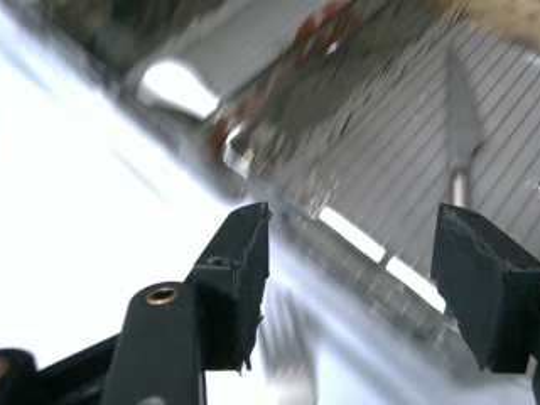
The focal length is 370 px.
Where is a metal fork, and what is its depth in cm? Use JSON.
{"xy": [287, 356], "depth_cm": 19.0}
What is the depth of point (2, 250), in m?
0.24
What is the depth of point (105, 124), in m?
0.28
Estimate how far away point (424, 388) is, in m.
0.18
